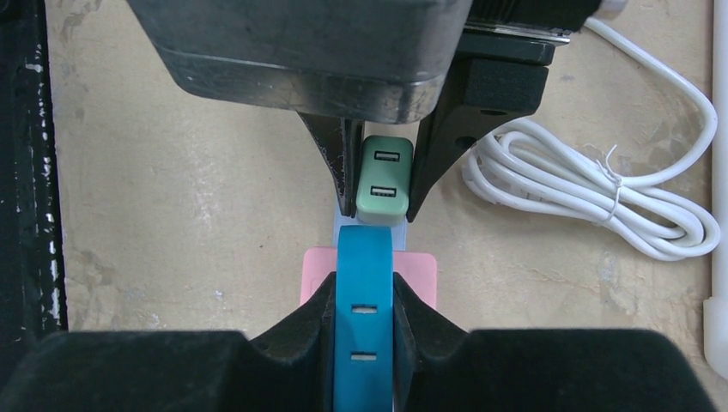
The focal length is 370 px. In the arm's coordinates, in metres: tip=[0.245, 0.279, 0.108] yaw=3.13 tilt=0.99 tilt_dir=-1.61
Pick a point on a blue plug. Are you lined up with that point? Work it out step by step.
Blue plug: at (364, 257)
Spot straight below the gripper: (366, 277)
Offset right in the picture ≈ -0.002 m
Offset up in the picture ≈ 0.006 m
Picture right, in the arm's axes = (cos(yaw), sin(yaw)) = (cos(3.13), sin(3.13)) = (-1.000, 0.012)
Picture up, in the arm's axes = (-sin(yaw), cos(yaw)) = (-0.012, -1.000)
Move = offset right × picture right + offset up × picture up = -0.002 × (-1.000, 0.012) + 0.006 × (-0.012, -1.000) = (0.002, -0.006) m
Goal = tip + move = (0.245, 0.279) + (0.002, -0.006) = (0.247, 0.273) m
Distance to move = √(0.002² + (-0.006)²) = 0.006 m
Lined up (within 0.02 m)? 0.006 < 0.02, so yes
